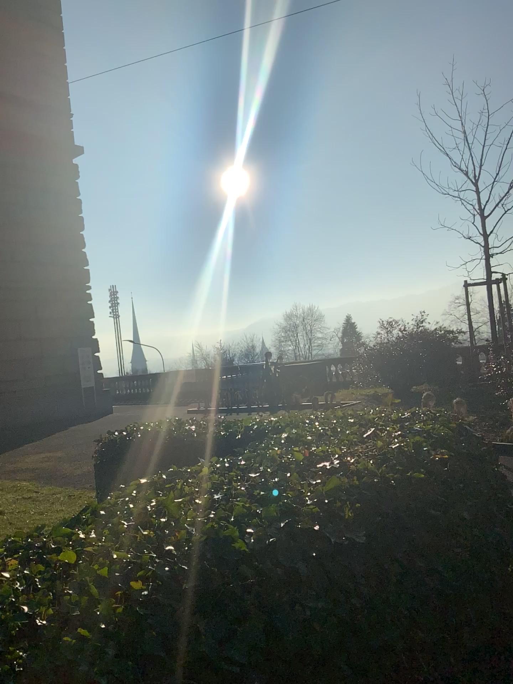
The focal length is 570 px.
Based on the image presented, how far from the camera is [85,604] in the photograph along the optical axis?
45.9 inches

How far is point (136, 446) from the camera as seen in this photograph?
4.58 meters

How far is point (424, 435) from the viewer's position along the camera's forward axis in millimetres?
2775

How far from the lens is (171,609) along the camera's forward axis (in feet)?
4.01

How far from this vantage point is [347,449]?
7.81ft

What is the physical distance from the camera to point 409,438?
2.68m

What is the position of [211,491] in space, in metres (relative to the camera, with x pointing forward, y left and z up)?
(1.91, 0.15, -0.53)

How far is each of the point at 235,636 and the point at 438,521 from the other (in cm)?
118

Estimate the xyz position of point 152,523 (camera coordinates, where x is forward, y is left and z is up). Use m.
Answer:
(1.64, 0.30, -0.54)

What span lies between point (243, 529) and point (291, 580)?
7.9 inches

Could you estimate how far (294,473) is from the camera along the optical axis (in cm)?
205

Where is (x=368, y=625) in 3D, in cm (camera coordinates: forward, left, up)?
(164, -33, -84)

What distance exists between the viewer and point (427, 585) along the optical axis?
187cm

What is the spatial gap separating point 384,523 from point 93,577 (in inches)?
41.9

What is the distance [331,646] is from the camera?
145cm
